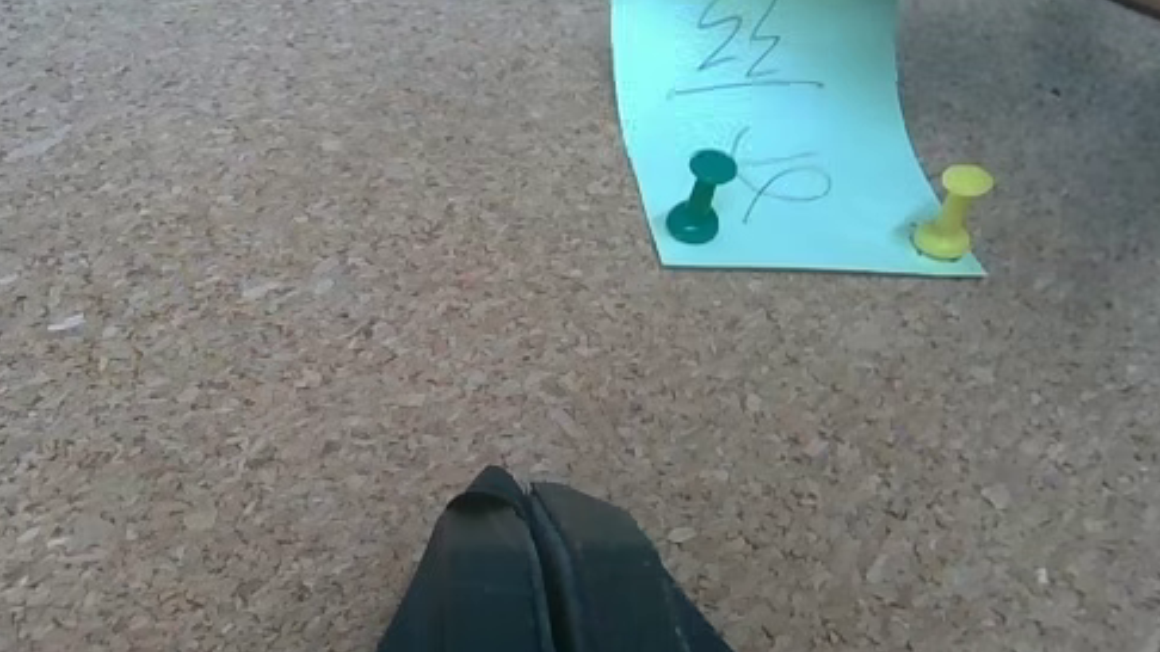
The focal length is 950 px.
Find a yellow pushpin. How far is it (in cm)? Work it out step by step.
Location: (958, 211)
Opposite edges: (935, 259), (966, 166)
Span in pixels = sqrt((966 - 935)^2 + (259 - 166)^2) = 98 px
Real span ≈ 1.4 cm
Distance = focal length * real span / span in pixels = 950 * 1.4 / 98 = 13.6 cm
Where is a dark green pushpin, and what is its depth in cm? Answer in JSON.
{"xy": [702, 197], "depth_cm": 13.8}
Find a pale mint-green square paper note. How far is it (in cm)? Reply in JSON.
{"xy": [764, 94], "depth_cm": 17.3}
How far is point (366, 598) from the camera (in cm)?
10.1
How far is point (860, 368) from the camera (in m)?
0.129
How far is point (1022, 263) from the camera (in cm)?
14.7
